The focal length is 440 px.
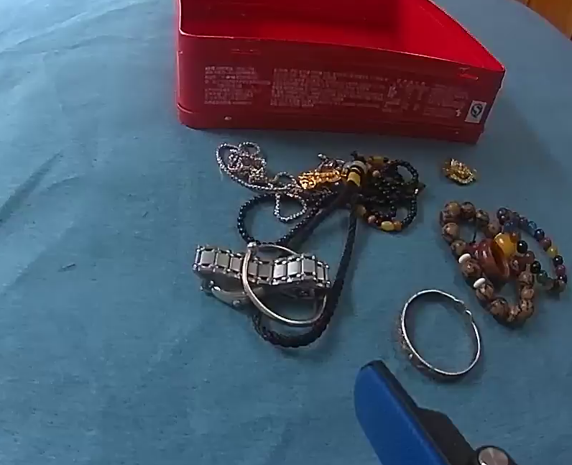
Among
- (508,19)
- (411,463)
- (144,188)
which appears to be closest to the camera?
(411,463)

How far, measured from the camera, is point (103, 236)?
21.8 centimetres

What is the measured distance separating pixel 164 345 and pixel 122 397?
0.101ft

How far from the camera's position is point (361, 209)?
0.263 metres

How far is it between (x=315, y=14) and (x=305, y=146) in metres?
0.244

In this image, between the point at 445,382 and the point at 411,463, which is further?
the point at 445,382

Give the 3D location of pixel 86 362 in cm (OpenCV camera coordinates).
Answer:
(-8.6, 5.8, 17.5)

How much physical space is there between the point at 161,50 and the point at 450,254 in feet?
0.923

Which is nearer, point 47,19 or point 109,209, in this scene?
point 109,209

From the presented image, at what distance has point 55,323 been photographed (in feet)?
0.598

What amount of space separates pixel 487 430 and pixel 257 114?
0.756ft

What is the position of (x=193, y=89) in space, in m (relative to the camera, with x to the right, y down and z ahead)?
(-0.056, -0.091, 0.268)

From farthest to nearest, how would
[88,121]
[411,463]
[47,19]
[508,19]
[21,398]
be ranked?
[508,19] > [47,19] > [88,121] > [21,398] > [411,463]

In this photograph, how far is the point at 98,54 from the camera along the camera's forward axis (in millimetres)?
336

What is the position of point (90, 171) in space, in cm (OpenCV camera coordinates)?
(-11.5, -3.8, 24.5)

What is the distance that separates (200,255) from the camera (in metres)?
0.213

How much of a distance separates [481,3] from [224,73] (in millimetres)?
703

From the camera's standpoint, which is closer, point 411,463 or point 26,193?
point 411,463

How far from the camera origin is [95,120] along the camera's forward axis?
0.275 metres

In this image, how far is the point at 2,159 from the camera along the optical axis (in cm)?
23.6

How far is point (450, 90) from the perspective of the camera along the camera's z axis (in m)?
0.296

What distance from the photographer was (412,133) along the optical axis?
31.8 cm

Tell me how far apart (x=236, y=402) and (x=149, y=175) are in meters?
0.142
